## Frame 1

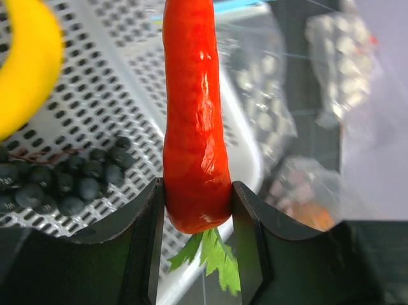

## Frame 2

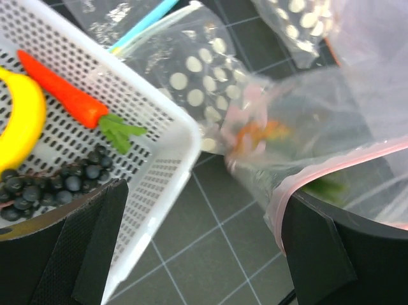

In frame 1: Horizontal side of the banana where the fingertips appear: right
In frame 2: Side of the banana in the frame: left.
